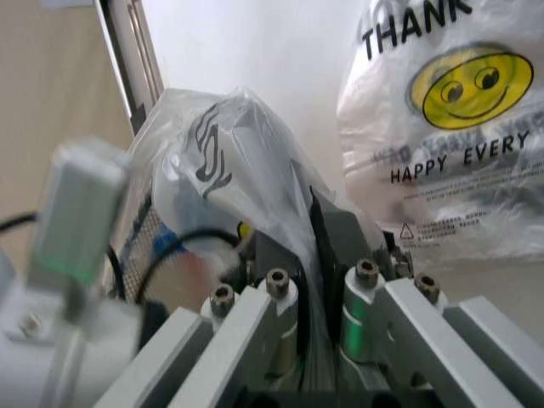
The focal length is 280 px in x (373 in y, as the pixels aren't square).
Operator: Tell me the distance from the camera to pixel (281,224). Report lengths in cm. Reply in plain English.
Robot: Estimated at 10.9 centimeters.
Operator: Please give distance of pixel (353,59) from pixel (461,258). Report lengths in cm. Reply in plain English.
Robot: 25.2 centimeters
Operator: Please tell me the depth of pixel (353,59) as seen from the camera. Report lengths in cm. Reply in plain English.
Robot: About 40.6 centimeters from the camera.
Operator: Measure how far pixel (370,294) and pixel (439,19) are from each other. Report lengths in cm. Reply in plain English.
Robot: Estimated: 36.4 centimeters.
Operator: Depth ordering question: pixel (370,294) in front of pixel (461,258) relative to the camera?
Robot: yes
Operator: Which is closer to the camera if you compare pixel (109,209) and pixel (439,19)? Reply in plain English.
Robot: Pretty sure it's pixel (109,209).
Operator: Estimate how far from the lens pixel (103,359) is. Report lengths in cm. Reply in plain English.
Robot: 13.4 centimeters or so.
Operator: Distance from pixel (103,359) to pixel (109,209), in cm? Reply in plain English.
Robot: Roughly 5.7 centimeters in a straight line.
